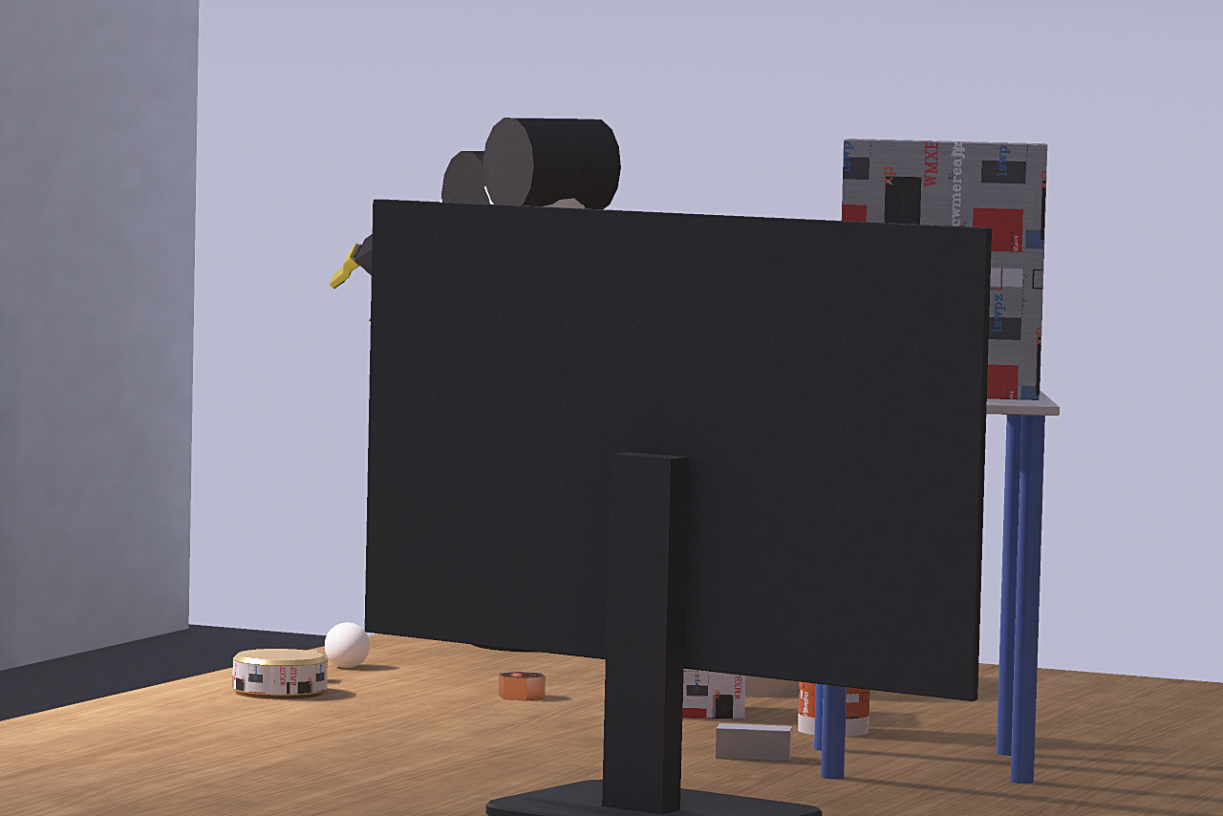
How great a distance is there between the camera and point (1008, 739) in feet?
12.622

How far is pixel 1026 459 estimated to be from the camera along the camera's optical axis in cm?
368.1

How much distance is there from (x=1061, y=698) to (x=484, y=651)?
0.589 meters

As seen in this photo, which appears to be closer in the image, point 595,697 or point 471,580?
point 471,580

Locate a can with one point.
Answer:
(280, 674)

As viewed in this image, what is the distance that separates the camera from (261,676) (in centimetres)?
407.6

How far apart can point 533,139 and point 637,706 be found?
104.7cm

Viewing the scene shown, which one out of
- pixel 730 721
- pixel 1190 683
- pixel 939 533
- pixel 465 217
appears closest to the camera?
pixel 939 533

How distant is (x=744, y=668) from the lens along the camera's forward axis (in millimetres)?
3431

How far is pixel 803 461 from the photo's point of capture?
3.393m

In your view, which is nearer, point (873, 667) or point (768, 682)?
point (873, 667)

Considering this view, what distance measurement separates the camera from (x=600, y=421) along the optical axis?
3.494 meters

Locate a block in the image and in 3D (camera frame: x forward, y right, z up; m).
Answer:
(754, 741), at (3.788, 0.119, -0.277)

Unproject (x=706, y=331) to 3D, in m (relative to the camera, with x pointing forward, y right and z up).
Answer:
(3.435, 0.072, 0.058)

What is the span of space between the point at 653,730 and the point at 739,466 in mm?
211

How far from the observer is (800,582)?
3399 mm

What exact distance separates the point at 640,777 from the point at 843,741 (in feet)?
0.970

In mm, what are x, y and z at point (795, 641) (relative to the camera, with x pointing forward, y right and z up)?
(3404, 137, -174)

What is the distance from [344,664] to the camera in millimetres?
4279
